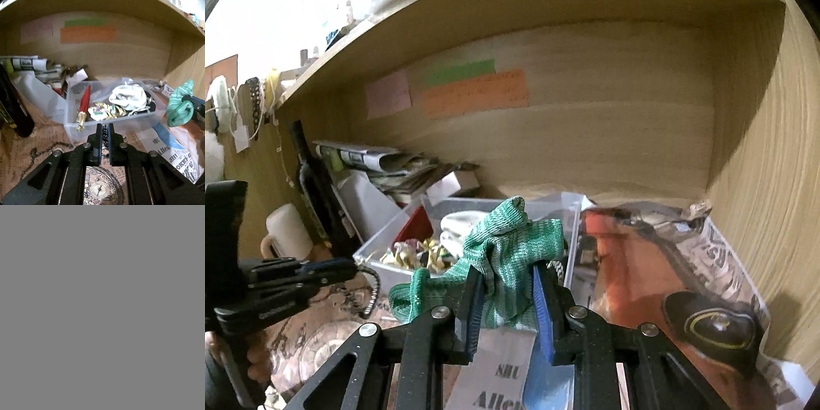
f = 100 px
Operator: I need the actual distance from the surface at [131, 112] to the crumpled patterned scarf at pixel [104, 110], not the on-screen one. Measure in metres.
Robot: Close to 0.079 m.
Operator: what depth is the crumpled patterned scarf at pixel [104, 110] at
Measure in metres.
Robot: About 0.182 m.
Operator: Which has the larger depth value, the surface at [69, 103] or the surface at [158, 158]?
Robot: The surface at [69, 103] is further.
